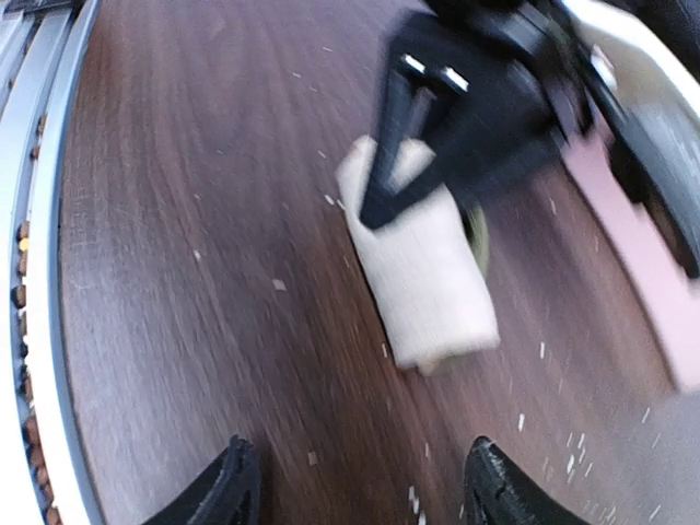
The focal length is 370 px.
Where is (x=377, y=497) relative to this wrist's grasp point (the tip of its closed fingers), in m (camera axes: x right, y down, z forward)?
(0.006, 0.029, 0.020)

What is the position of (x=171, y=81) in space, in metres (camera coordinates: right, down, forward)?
(-0.103, -0.099, 0.173)

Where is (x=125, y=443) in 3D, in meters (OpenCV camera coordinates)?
(-0.073, 0.058, 0.093)

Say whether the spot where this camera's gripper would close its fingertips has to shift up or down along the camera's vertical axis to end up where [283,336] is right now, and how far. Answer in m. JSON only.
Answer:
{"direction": "up", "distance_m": 0.027}

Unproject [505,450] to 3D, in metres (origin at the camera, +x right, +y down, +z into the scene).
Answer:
(0.065, 0.082, 0.136)

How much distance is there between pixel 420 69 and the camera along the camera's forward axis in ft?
0.40

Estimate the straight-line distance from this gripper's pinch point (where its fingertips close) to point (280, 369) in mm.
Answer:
46

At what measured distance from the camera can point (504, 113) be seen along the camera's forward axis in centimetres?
9.9

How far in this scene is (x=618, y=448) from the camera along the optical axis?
15.6cm

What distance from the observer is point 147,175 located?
141 millimetres

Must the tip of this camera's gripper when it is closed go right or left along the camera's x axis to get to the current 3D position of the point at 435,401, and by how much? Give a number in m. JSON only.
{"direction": "right", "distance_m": 0.030}

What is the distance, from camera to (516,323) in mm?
172

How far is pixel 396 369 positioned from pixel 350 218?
65mm

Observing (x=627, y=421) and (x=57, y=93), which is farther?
(x=627, y=421)

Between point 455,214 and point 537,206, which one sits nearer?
point 455,214

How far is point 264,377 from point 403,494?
6.6 cm

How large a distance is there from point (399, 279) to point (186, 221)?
8.7 centimetres

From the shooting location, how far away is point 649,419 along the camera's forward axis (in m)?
0.18

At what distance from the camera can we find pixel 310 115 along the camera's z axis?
193 millimetres

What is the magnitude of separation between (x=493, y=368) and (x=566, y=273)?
9.5 centimetres

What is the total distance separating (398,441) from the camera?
0.409ft

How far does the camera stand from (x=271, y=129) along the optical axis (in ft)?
0.58

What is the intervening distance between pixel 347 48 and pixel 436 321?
0.22m

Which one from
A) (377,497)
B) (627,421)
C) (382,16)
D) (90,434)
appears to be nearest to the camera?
(90,434)

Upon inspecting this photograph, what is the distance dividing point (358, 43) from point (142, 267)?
0.23 metres

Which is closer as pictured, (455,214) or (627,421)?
(455,214)

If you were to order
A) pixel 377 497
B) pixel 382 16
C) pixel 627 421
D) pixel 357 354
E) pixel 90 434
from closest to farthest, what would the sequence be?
1. pixel 90 434
2. pixel 377 497
3. pixel 357 354
4. pixel 627 421
5. pixel 382 16
